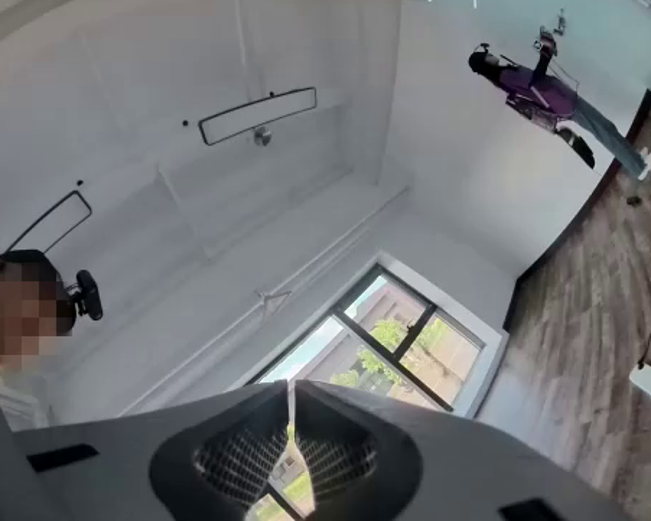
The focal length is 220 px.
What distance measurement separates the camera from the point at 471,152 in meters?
2.070

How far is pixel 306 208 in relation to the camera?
2.814 metres

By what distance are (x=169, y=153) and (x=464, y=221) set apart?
10.802 feet

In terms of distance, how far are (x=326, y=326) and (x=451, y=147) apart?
2402 mm

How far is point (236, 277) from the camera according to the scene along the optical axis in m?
2.092

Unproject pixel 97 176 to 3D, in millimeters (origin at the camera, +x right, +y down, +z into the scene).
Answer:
(-1722, -700, 1089)

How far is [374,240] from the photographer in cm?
266.3

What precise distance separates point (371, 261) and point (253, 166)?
172.1 centimetres

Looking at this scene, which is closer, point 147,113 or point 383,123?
point 147,113

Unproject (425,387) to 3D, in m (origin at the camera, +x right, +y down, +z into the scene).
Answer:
(1.006, 1.207, 1.884)

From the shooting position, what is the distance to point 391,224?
2.870 metres

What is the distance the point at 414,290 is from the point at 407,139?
1836mm

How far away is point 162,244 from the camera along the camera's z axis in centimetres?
178.3

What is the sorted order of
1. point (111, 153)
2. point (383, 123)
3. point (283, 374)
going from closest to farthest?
point (111, 153) < point (283, 374) < point (383, 123)

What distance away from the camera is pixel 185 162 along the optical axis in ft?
5.358

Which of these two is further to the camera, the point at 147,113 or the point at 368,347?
the point at 368,347

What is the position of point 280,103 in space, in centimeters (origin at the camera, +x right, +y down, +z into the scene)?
(-32.9, -132.3, 159.0)

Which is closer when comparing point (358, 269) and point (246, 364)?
point (246, 364)

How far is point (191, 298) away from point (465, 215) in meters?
3.293

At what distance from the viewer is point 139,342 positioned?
1.534 metres

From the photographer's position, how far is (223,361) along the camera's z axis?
5.374 feet

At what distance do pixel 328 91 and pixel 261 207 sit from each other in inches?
66.40

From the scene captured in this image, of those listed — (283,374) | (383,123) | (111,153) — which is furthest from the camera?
(383,123)
